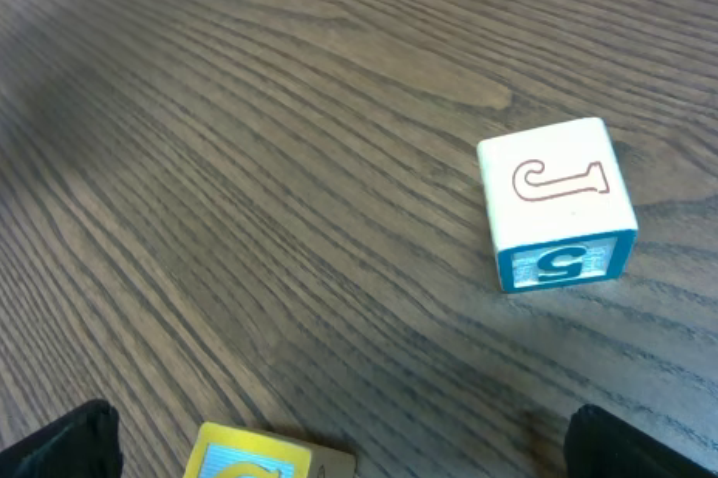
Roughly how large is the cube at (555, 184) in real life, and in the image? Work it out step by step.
Physical size ≈ 4.1 cm
Endpoints: (545, 127), (574, 284)
Size in the image = sqrt((574 - 545)^2 + (284 - 127)^2) = 160 px
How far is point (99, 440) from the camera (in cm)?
8.4
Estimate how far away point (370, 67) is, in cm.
19.4
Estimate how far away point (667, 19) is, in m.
0.161
